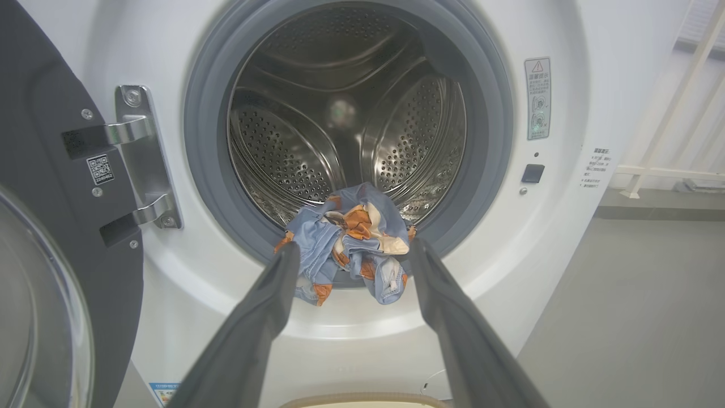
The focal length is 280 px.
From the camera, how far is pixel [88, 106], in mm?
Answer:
184 millimetres
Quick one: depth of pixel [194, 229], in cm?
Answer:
29.4 centimetres
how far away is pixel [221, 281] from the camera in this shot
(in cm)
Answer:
33.0 centimetres
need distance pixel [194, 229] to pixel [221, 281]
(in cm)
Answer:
7.5 centimetres
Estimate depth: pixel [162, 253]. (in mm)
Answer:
293 millimetres
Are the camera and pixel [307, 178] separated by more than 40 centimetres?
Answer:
yes
